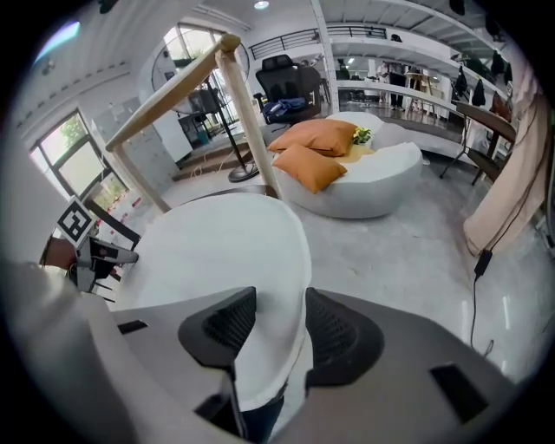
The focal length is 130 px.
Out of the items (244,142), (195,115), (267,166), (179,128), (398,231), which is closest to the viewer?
(267,166)

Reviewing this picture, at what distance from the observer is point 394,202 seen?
1.683 feet

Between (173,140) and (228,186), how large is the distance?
2.318m

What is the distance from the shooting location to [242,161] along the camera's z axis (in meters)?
1.356

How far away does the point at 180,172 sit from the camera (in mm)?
2248

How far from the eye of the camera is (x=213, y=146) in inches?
87.92

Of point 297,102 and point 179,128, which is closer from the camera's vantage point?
point 297,102

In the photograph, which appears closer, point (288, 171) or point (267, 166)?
point (267, 166)

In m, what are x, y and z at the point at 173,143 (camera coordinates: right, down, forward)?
(-2.267, -1.676, 2.077)

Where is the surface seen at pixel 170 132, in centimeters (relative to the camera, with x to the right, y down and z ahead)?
(-229.4, -189.1, 194.5)

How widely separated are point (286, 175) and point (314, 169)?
217 mm

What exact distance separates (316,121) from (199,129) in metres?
3.847

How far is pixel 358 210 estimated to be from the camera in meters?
0.573

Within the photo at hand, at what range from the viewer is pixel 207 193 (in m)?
1.380

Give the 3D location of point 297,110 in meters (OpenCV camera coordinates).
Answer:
(0.177, -1.133, 1.090)

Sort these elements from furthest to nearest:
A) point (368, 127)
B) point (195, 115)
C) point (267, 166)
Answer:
point (195, 115)
point (368, 127)
point (267, 166)

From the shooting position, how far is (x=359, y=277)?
475mm

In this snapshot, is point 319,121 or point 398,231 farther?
point 319,121

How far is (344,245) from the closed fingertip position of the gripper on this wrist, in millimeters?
563

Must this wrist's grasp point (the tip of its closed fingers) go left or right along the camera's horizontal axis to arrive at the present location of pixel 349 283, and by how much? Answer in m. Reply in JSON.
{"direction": "right", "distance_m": 0.287}

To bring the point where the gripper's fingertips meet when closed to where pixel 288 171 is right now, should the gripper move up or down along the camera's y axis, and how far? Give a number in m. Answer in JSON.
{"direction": "up", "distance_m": 0.317}

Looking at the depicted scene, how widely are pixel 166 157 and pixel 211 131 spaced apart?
1.767 meters

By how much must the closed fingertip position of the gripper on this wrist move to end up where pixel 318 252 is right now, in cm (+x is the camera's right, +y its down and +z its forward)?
(18.5, 8.7, 48.6)

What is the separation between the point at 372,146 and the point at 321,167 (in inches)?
20.76

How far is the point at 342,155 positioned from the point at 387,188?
11.81 inches

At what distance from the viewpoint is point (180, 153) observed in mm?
2303

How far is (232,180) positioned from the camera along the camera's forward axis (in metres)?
1.341
